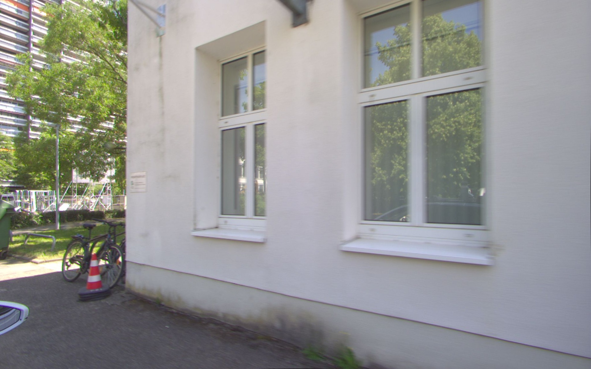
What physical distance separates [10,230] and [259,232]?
24.4 feet

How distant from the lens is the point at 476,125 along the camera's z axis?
2974 mm

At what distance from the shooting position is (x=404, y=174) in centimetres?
321

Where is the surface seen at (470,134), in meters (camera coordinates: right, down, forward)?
(1.74, -0.53, 3.01)

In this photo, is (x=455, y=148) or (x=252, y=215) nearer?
(x=455, y=148)

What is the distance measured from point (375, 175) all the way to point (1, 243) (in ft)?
29.2

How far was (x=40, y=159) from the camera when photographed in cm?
1621

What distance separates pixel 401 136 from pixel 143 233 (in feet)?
12.3

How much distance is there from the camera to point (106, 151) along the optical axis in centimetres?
1960

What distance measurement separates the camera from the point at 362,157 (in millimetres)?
3060

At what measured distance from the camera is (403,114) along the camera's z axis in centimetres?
334

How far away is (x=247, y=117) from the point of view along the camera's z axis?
388 cm

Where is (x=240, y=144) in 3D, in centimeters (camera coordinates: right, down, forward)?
(-99, -78, 544)

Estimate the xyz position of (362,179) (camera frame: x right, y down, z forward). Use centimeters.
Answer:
(67, -11, 307)

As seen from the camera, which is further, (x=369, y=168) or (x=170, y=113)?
(x=170, y=113)

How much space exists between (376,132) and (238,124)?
5.82 feet

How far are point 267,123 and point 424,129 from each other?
1.74 metres

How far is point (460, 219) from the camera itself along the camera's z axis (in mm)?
3009

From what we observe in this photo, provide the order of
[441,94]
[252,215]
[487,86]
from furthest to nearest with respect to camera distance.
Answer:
1. [252,215]
2. [441,94]
3. [487,86]

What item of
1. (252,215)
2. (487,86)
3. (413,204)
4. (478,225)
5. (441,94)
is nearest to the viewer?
(487,86)

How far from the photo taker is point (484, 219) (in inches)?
115

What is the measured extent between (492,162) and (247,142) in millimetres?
2679

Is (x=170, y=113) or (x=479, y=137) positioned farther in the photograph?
(x=170, y=113)
